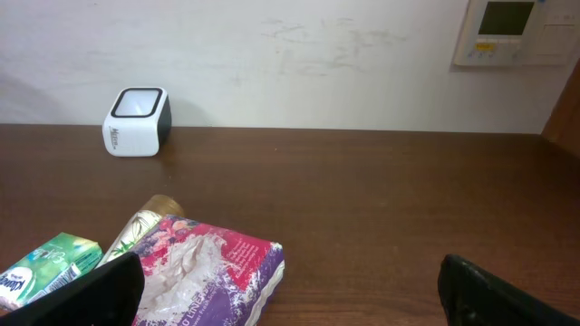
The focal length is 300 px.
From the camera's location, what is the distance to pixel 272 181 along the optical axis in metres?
0.454

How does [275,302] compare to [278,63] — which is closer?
[275,302]

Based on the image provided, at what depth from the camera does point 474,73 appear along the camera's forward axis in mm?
585

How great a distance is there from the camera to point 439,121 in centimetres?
63.3

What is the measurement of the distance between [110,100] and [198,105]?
180mm

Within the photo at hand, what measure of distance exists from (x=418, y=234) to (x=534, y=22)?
48.9 cm

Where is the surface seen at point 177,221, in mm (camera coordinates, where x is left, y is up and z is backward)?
(108, -58, -286)

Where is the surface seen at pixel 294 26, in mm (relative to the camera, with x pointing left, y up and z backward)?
(-14, 249, -539)

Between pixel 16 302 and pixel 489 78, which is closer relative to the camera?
pixel 16 302

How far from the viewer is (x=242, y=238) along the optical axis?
0.875 ft

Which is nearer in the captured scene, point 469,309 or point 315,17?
point 469,309

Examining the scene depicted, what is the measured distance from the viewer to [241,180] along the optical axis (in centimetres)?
45.5

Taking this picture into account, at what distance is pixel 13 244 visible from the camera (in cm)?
32.8

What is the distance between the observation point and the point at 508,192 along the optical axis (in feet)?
1.456

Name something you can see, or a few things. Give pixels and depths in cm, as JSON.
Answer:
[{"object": "green packet", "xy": [45, 263], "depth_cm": 26.4}]

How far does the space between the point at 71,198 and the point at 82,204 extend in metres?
0.026

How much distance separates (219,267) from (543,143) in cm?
70.5

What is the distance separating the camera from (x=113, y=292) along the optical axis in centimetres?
8.0
